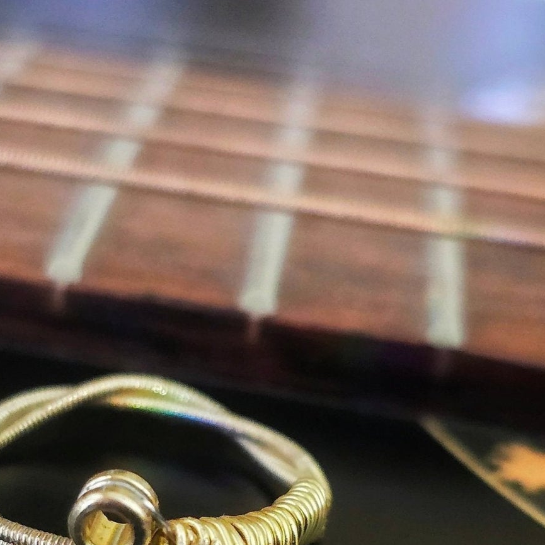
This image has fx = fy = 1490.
Q1. How far is the fret wire at pixel x=443, y=245 from the ring at pixel x=133, y=506?
a: 4.1 cm
b: 1.3 cm
c: 2.3 cm
A1. a

Q2. Which sits further from the lens, the ring at pixel x=133, y=506 or the fret wire at pixel x=443, y=245?
a: the ring
b: the fret wire
A2. b

Q3. Need depth of the point at x=111, y=67 from the camera.
a: 13.8 cm
b: 9.5 cm
A3. a

Q4. Find the depth of the point at x=349, y=272.
a: 19.9 cm
b: 38.4 cm
c: 10.3 cm
A4. c

Q5. Estimate, in the real 3D scene, the distance from the point at x=99, y=301 to the point at x=349, y=272.
A5. 1.8 cm

Q6. please estimate depth for the point at x=392, y=488
a: 4.8 cm
b: 9.2 cm
c: 2.5 cm
A6. b

Q7. Say the depth of the point at x=99, y=301.
a: 5.3 cm
b: 9.8 cm
c: 2.9 cm
d: 17.9 cm
A7. b

